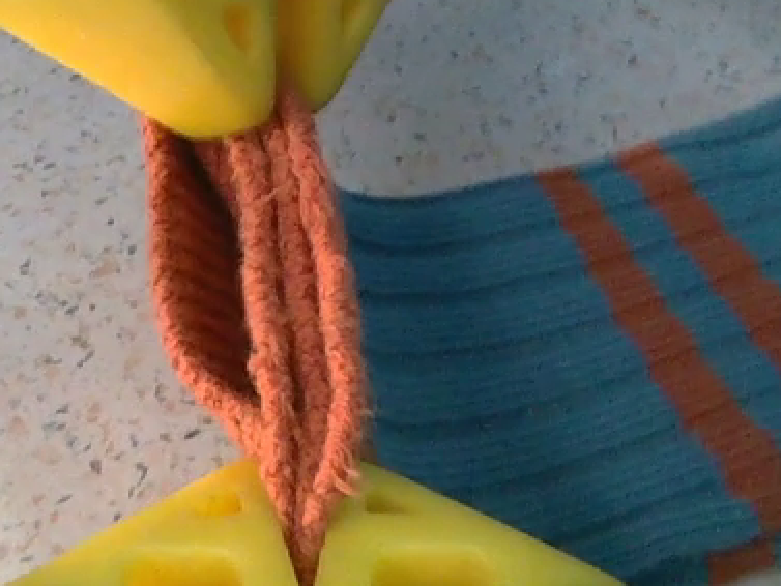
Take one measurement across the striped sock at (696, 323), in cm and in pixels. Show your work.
True size ≈ 8.4 cm
Endpoints: (645, 148), (767, 565)
Size in the image = sqrt((767 - 645)^2 + (565 - 148)^2) = 434 px
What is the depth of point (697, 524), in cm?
12.6
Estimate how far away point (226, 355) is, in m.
0.093
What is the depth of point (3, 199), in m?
0.192
